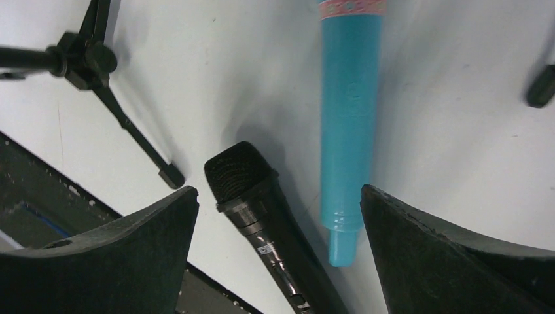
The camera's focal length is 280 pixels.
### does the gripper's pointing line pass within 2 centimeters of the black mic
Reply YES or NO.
NO.

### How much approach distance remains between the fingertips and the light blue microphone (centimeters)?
7.0 centimeters.

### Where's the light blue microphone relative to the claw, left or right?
Right.

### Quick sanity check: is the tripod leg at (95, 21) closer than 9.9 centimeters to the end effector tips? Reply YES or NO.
NO.

